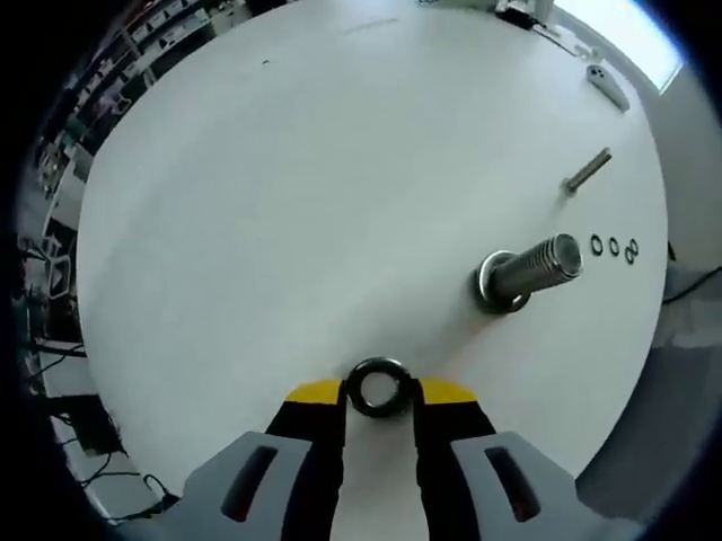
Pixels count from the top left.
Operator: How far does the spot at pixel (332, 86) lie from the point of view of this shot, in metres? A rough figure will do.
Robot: 0.18
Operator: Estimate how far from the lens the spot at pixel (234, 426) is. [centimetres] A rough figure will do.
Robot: 12
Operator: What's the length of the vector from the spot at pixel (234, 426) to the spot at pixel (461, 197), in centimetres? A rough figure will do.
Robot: 22
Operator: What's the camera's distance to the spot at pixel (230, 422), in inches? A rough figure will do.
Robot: 5
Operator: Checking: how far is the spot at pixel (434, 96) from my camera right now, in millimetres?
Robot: 171
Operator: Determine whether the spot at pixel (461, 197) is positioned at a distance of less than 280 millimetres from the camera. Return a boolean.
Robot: true
